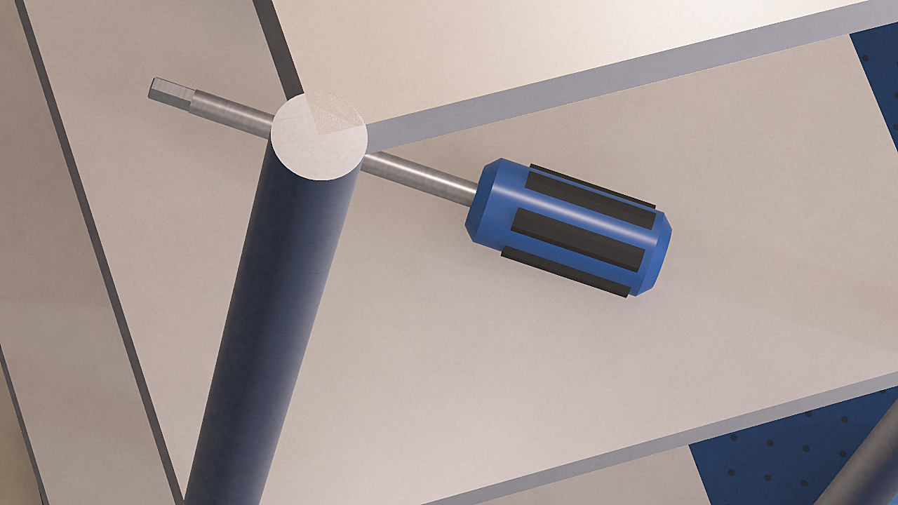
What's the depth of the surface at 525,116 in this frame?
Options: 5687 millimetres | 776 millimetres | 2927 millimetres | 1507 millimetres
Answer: 776 millimetres
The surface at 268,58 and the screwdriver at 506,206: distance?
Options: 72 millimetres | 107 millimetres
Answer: 72 millimetres
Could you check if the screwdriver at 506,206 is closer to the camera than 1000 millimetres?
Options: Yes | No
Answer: Yes
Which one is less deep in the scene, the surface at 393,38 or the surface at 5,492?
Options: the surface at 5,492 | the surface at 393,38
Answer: the surface at 393,38
